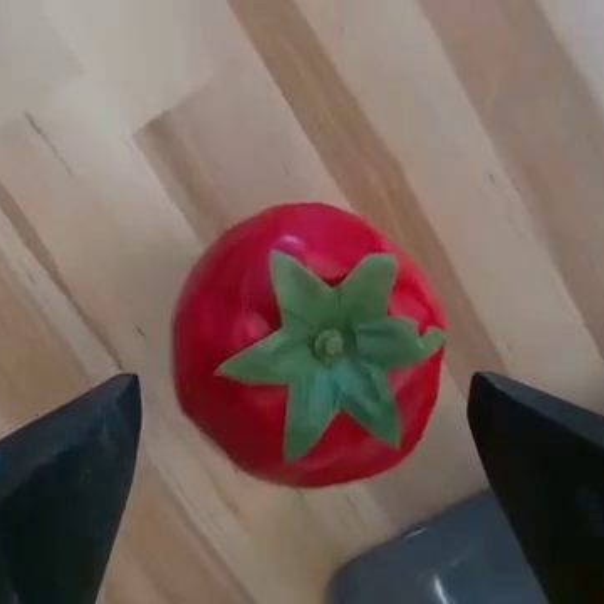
Prompt: How far forward of the tool tip is the red fruit @ x=307, y=343, along the tool axis (m)?
Response: 0.008 m

Prompt: Operator question: how far should I jog the arm left/right and up/down to center on the red fruit @ x=307, y=343 (m)?
Response: 0.001 m to the left, then 0.008 m up

